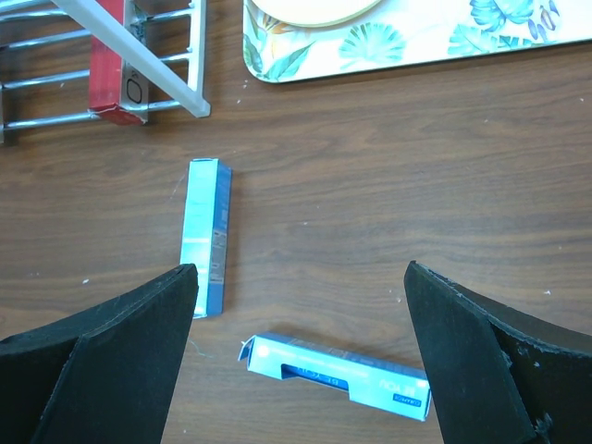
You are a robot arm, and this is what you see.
Q: side-to-side offset of the blue carton at 208,176 from fingertips
(Unit: inches) Answer in a sentence.
A: With respect to the gripper tips, the lateral displacement of the blue carton at 208,176 is 3.8in left.
Q: If we only count the gripper's forward direction, how far is the blue carton at 208,176 from the fingertips in inches? Answer in a sentence.
A: The blue carton at 208,176 lies ahead of the gripper tips, along the gripper axis, by 7.8in.
